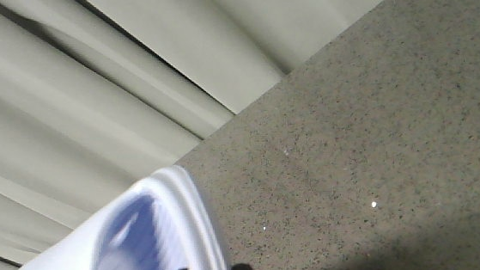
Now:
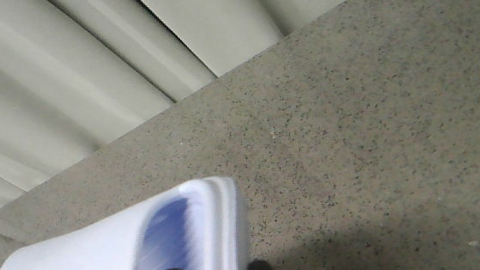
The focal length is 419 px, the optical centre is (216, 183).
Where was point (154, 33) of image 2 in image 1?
[182, 86]
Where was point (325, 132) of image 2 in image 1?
[325, 144]
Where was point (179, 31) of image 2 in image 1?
[201, 82]
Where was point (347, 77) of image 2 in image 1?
[337, 100]
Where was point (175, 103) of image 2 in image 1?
[203, 140]
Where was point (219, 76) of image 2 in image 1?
[237, 114]
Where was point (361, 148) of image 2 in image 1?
[354, 151]
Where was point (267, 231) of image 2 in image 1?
[290, 225]
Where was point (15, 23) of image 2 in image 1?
[73, 94]
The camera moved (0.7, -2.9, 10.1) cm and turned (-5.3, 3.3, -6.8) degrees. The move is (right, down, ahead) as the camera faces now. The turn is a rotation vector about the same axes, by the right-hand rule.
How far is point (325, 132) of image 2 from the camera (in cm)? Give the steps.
Match in image 1: (325, 144)
Lens distortion: small
Corrected for the turn = (325, 144) rotated by (5.3, -3.3, 6.8) degrees = (307, 117)
Parallax in x = 307 - 325 = -18 px
Pixels from centre = 307 - 216 = 91 px
Depth = (focal length * move right - pixels from centre * move ahead) / parallax = (419 * 0.7 - 91 * 10.1) / (-18) = (293.3 - 919.1) / (-18) = -625.8 / (-18) = 34.8 cm
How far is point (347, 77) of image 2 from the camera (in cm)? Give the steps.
Match in image 1: (337, 100)
Lens distortion: small
Corrected for the turn = (337, 100) rotated by (5.3, -3.3, 6.8) degrees = (325, 74)
Parallax in x = 325 - 347 = -22 px
Pixels from centre = 325 - 216 = 109 px
Depth = (focal length * move right - pixels from centre * move ahead) / parallax = (419 * 0.7 - 109 * 10.1) / (-22) = (293.3 - 1100.9) / (-22) = -807.6 / (-22) = 36.7 cm
